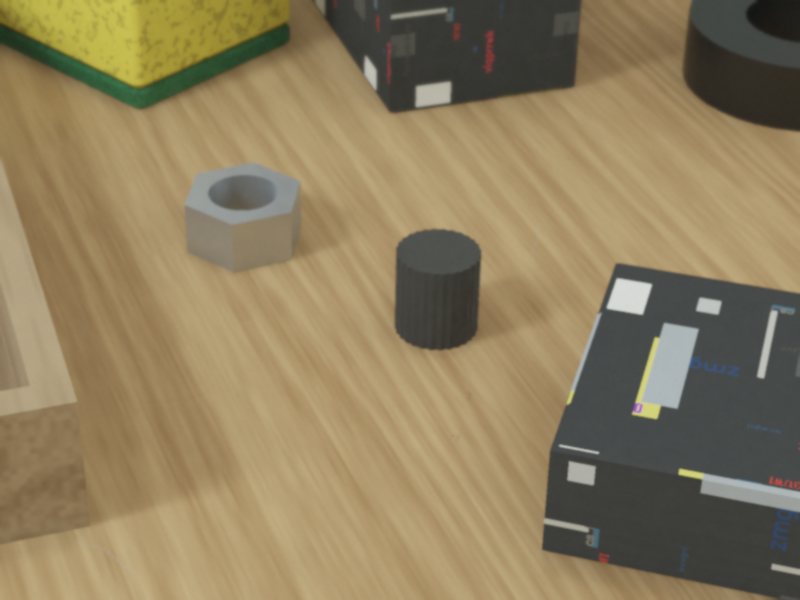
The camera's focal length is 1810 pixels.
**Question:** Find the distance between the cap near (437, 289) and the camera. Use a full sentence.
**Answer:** The cap near (437, 289) appears at a camera distance of 39.7 cm.

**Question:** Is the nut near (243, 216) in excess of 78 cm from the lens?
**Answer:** no

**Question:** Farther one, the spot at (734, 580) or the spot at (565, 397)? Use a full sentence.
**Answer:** In this photo, of the spot at (734, 580) and the spot at (565, 397), the more distant one is the spot at (565, 397).

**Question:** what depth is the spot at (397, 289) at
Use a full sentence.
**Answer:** From the lens, the spot at (397, 289) is about 40.4 cm away.

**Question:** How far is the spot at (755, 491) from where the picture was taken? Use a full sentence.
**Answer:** In this image, the depth of the spot at (755, 491) is roughly 32.8 cm.

